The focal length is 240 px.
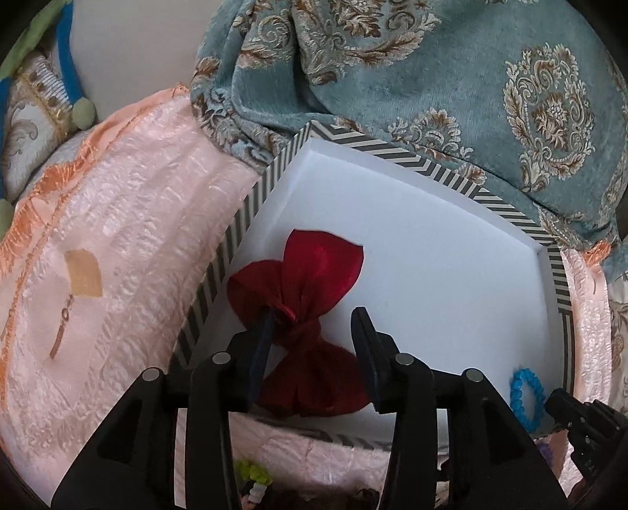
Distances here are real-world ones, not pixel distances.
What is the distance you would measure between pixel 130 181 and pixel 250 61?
0.563ft

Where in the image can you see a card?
[79, 290]

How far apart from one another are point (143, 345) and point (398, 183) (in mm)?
237

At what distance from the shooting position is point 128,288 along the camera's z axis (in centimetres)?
14.1

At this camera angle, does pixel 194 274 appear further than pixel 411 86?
No

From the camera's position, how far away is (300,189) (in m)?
0.198

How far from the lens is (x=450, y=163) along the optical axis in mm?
224

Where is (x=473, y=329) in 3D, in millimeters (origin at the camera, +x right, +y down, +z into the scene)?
(129, 58, 154)

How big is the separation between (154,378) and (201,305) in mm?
53

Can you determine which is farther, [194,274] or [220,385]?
[194,274]

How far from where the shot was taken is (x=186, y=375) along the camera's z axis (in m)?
0.071

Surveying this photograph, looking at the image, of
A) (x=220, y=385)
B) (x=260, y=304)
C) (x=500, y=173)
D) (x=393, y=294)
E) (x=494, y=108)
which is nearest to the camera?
(x=220, y=385)

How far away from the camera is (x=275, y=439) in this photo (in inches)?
4.20

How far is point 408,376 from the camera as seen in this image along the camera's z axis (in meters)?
0.067

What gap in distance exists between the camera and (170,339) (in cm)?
11.6

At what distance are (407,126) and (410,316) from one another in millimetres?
209

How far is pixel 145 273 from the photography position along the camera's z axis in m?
0.139

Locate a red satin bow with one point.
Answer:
[310, 283]

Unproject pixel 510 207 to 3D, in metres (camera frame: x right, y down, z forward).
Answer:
(0.212, -0.053, 0.189)
